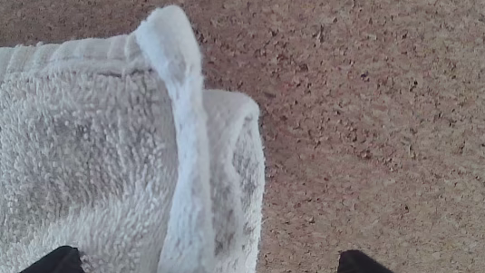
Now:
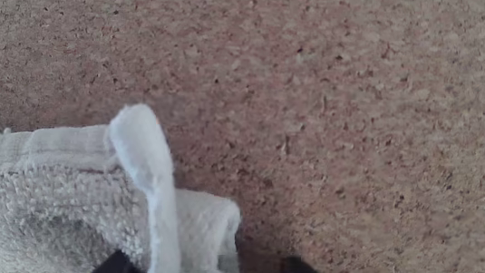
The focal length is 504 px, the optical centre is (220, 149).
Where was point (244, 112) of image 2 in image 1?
[287, 6]
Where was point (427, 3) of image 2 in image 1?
out of view
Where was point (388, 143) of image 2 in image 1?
[404, 36]
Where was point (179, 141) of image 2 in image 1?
[228, 30]
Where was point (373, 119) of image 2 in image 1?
[392, 16]
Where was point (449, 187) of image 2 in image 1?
[453, 77]
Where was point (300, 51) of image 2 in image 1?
out of view
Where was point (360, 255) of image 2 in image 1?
[380, 134]
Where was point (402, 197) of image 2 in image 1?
[415, 82]
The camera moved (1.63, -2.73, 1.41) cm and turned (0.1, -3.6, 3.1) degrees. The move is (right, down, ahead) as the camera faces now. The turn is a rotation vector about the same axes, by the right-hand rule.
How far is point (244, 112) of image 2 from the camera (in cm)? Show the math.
Match in image 1: (287, 6)
Lens distortion: too large to triangulate
Depth ≈ 9.8 cm
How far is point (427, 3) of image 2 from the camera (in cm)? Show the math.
Match in image 1: out of view, so can't triangulate
Depth ≈ 8.0 cm
